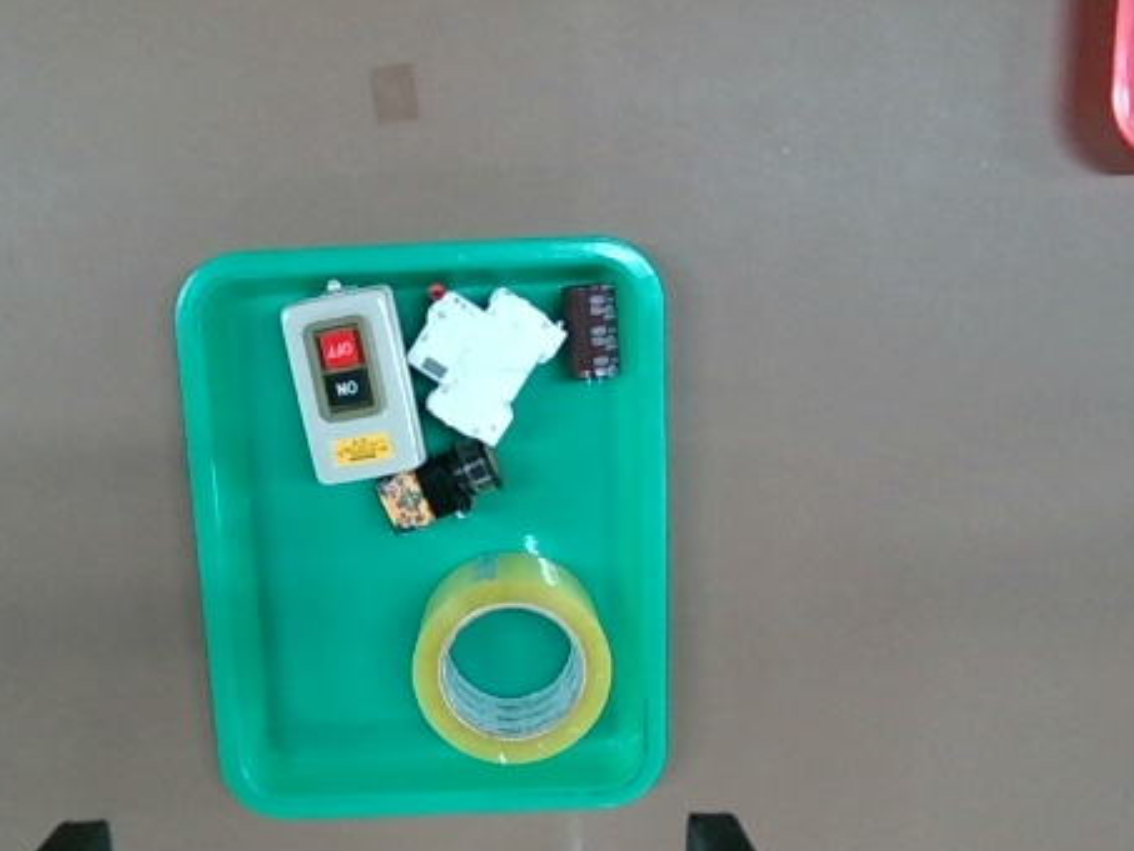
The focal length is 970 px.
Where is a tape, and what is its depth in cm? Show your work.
Position in the image: (534, 727)
Endpoints: (513, 554), (513, 762)
Size in pixels = 762 − 554 = 208 px
Actual size ≈ 11.8 cm
Distance = focal length × actual size ÷ size in pixels = 970 × 11.8 ÷ 208 = 55.0 cm
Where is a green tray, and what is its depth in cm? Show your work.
Position in the image: (316, 594)
Endpoints: (417, 243), (436, 811)
Size in pixels = √((436 − 417)² + (811 − 243)²) = 568 px
Actual size ≈ 33.2 cm
Distance = focal length × actual size ÷ size in pixels = 970 × 33.2 ÷ 568 = 56.7 cm
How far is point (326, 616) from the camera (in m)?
0.586
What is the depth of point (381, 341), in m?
0.503
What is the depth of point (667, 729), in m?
0.572
